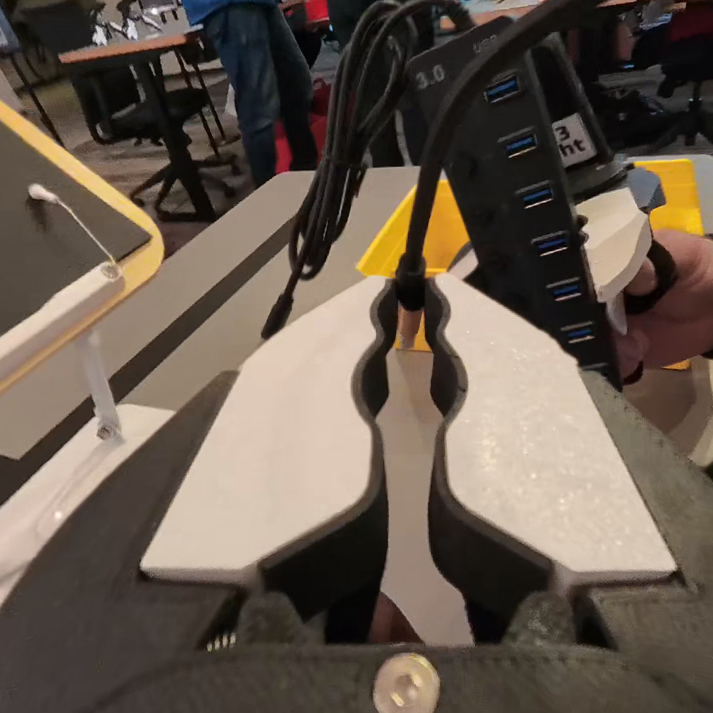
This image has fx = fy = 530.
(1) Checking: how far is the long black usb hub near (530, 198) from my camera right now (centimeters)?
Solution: Estimated at 21 centimeters.
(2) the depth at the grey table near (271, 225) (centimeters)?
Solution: 85 centimeters, roughly.
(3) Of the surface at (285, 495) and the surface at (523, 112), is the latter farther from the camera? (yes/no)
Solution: yes
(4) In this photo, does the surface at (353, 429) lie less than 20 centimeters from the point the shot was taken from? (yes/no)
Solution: yes
